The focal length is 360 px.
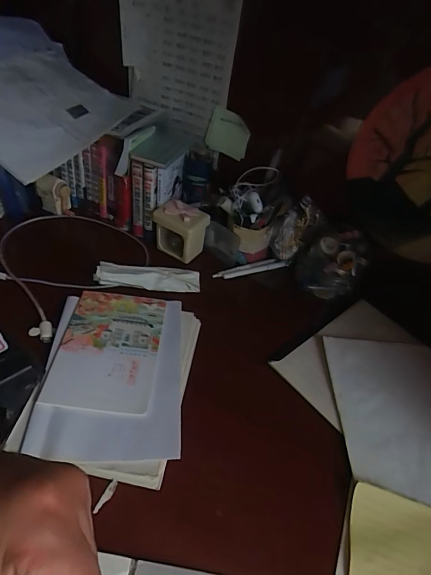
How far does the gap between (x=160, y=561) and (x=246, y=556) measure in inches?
3.63

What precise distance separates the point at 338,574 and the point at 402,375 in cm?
29.8

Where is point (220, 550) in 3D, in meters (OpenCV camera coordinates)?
(0.005, 0.284, 0.396)

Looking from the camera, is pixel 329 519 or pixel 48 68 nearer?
pixel 329 519

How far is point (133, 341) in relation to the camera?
55.1 centimetres

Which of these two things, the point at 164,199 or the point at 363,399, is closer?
the point at 363,399

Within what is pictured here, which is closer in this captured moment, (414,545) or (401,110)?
(414,545)

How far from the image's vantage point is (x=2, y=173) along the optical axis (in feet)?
2.178

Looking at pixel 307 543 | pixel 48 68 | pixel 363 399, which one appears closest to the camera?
pixel 307 543

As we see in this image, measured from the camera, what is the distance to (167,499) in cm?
42.5

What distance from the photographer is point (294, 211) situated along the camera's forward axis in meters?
0.697

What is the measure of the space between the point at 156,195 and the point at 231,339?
31.1cm

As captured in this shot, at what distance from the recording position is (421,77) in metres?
0.527

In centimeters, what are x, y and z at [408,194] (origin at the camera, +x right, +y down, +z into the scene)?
(33.9, -16.3, 63.9)

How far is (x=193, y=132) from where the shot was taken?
726mm

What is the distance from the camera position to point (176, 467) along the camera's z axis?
44.7cm

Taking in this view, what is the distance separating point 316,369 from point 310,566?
253mm

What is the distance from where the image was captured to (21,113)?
1.811 ft

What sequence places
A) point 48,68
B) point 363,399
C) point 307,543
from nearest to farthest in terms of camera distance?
point 307,543 → point 363,399 → point 48,68

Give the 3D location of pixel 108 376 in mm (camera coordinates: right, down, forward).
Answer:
(-149, 123, 504)

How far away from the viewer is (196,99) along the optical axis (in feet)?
2.237

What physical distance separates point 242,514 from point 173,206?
51.2 centimetres

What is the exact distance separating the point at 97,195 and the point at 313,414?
59.3 cm
